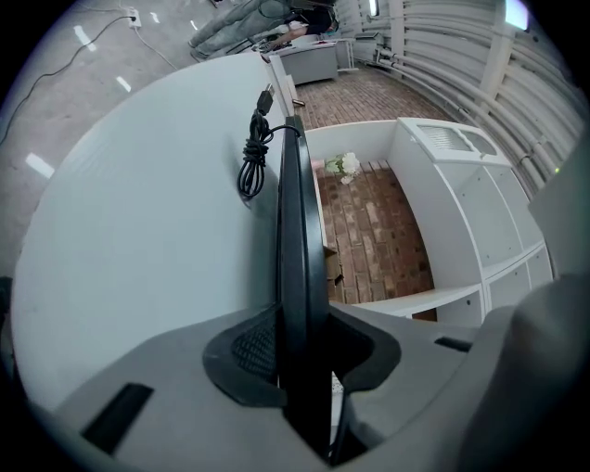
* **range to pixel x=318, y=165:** 65.5 centimetres
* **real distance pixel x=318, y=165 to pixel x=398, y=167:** 41.8 centimetres
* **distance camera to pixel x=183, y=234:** 8.1 centimetres
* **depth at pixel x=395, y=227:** 60.0 centimetres
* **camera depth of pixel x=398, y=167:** 57.9 centimetres
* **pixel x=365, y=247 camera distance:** 61.0 centimetres
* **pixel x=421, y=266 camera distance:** 50.4 centimetres
